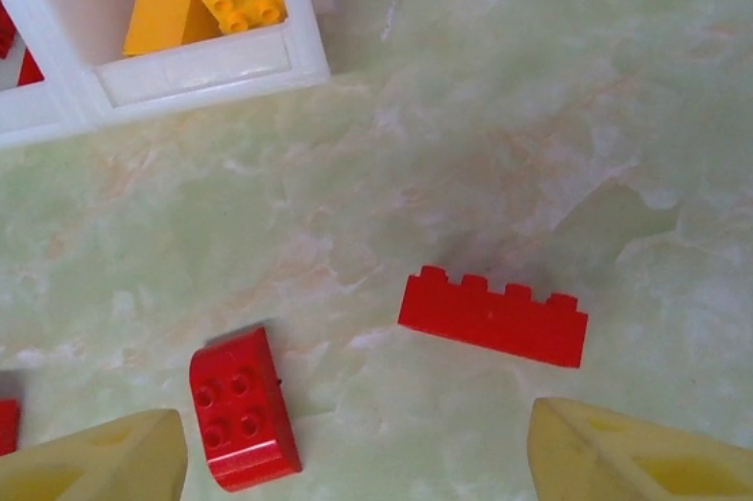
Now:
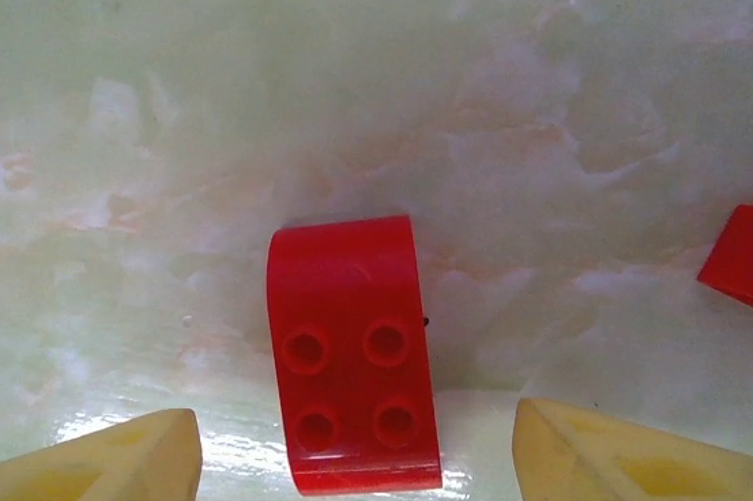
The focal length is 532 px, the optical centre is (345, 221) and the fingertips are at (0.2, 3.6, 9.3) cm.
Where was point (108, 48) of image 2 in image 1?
[118, 276]
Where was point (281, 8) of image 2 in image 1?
[193, 240]
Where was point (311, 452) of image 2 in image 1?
[212, 452]
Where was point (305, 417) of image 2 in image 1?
[207, 432]
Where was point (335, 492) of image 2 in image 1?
[242, 486]
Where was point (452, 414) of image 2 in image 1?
[303, 431]
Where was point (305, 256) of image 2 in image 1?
[207, 354]
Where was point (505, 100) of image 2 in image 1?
[299, 260]
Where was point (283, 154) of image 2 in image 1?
[201, 309]
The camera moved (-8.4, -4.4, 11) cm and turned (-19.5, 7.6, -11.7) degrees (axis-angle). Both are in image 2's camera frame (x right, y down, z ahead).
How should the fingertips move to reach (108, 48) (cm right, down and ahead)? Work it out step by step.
Match in image 1: (118, 276)
Lens distortion: small
Corrected for the turn = (118, 276) rotated by (19.5, -7.6, 11.7) degrees = (30, 29)
Shift in x = 30 - 108 = -78 px
Pixels from centre = 30 - 345 = -315 px
Depth = (focal length × move right - pixels from centre × move ahead) / shift = (532 × (-8.4) - (-315) × 11) / (-78) = (-4468.8 - (-3465)) / (-78) = -1003.8 / (-78) = 12.9 cm
Right of the camera = (x - centre x) × depth / focal length = (108 - 345) × 12.9 / 532 = -5.7 cm
Down from the camera = (y - centre y) × depth / focal length = (48 - 221) × 12.9 / 532 = -4.2 cm
From the fingertips = (right, down, depth) - fingertips = (-5.7, -4.2, 12.9) - (0.2, 3.6, 9.3) = (-5.9, -7.8, 3.6) cm
Would the fingertips close on that exact spot? no
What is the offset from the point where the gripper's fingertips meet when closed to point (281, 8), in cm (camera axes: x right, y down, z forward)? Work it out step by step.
Match in image 1: (193, 240)
Lens distortion: small
Corrected for the turn = (193, 240) rotated by (19.5, -7.6, 11.7) degrees = (120, 7)
Shift in x = 120 - 281 = -161 px
Pixels from centre = 120 - 345 = -225 px
Depth = (focal length × move right - pixels from centre × move ahead) / shift = (532 × (-8.4) - (-225) × 11) / (-161) = (-4468.8 - (-2475)) / (-161) = -1993.8 / (-161) = 12.4 cm
Right of the camera = (x - centre x) × depth / focal length = (281 - 345) × 12.4 / 532 = -1.5 cm
Down from the camera = (y - centre y) × depth / focal length = (8 - 221) × 12.4 / 532 = -5.0 cm
From the fingertips = (right, down, depth) - fingertips = (-1.5, -5.0, 12.4) - (0.2, 3.6, 9.3) = (-1.7, -8.6, 3.1) cm
Would the fingertips close on that exact spot? no
